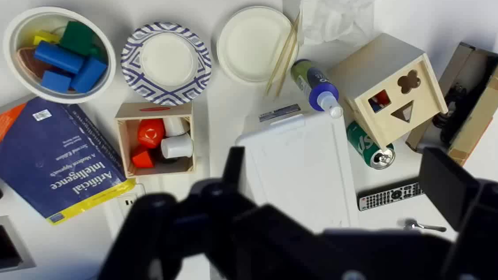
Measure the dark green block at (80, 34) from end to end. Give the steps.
Actual size ≈ 4.5 cm
Opposite edges: (73, 51), (84, 25)
Size in the image = sqrt((84 - 73)^2 + (51 - 25)^2) = 28 px
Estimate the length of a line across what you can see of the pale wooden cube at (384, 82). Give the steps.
Actual size ≈ 18.9 cm
Opposite edges: (363, 47), (413, 129)
Size in the image = sqrt((413 - 363)^2 + (129 - 47)^2) = 96 px
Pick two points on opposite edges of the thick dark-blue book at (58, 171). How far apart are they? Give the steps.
Actual size ≈ 24.3 cm
Opposite edges: (18, 105), (83, 211)
Size in the image = sqrt((83 - 18)^2 + (211 - 105)^2) = 124 px
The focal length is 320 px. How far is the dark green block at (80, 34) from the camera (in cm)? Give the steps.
Distance = focal length * actual size / size in the image = 320 * 4.5 / 28 = 51.4 cm
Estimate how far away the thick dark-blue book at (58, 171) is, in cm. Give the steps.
Distance = focal length * actual size / size in the image = 320 * 24.3 / 124 = 62.7 cm
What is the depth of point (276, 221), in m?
0.091
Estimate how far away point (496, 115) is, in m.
0.831
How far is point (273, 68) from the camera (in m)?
0.653
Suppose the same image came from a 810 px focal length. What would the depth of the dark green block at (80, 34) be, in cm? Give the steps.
Distance = focal length * actual size / size in the image = 810 * 4.5 / 28 = 130.2 cm
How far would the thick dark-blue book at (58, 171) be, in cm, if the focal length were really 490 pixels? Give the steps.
Distance = focal length * actual size / size in the image = 490 * 24.3 / 124 = 96.0 cm
